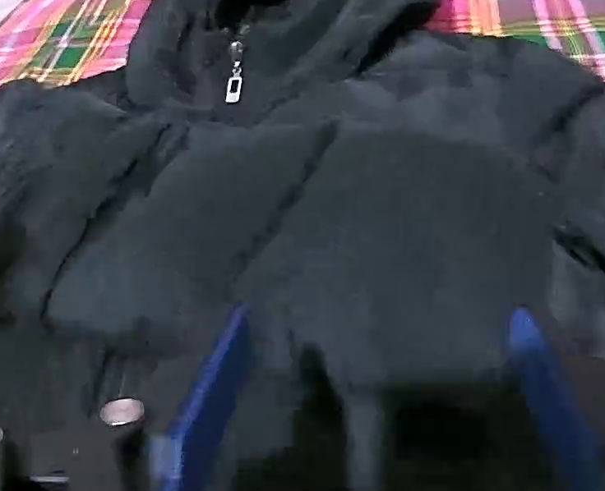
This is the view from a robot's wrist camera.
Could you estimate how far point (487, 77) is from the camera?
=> 25.3 centimetres
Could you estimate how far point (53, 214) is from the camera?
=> 25.7 centimetres
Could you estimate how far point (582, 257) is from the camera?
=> 18.2 centimetres
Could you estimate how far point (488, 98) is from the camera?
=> 24.4 centimetres
